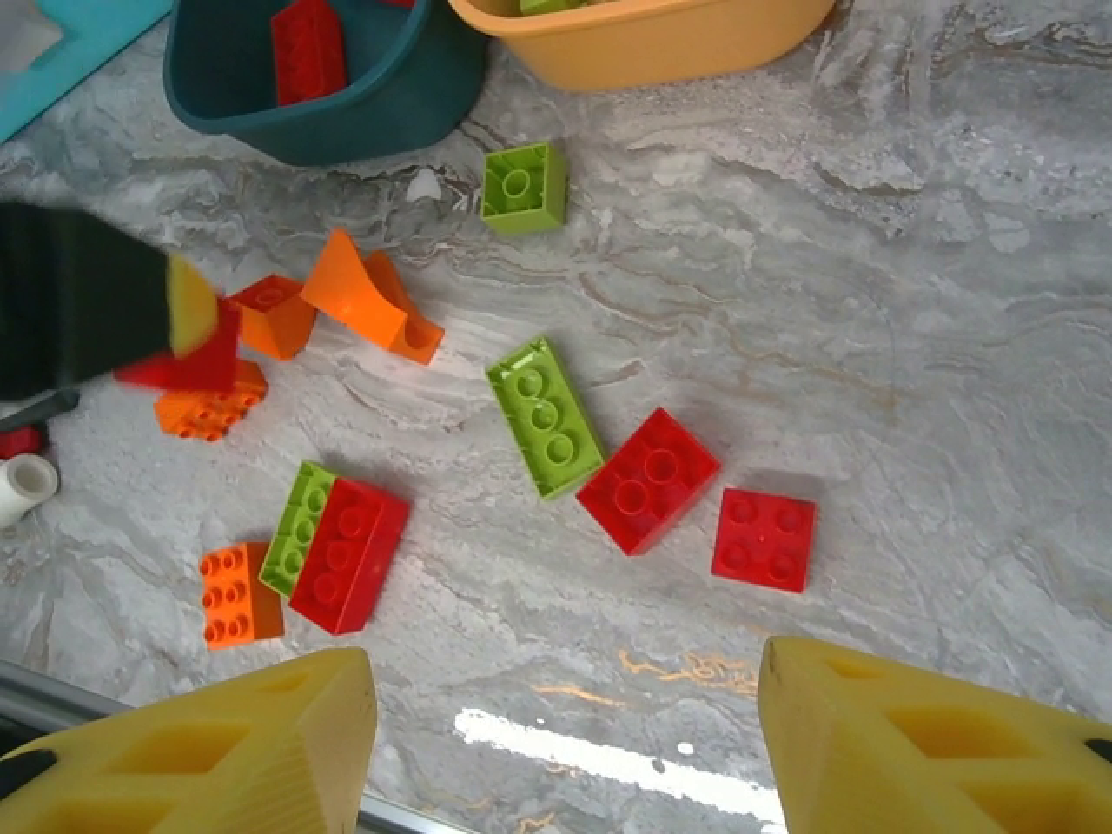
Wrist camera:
Input: If a push sent the green brick seen at (539, 400) sliding away from the orange oblong brick seen at (353, 287), which direction would it head from the camera's viewpoint, left or right?
Output: right
Input: To stop the orange oblong brick seen at (353, 287) from being pushed sideways into the green brick seen at (539, 400), which side of the orange oblong brick seen at (353, 287) should a stopper go on, left or right, as the camera sees it?
Output: right
Input: Turn the image a quarter turn anticlockwise: which of the orange oblong brick seen at (353, 287) or the small orange square plastic brick seen at (240, 607) is then nearer the right-hand edge?
Output: the small orange square plastic brick
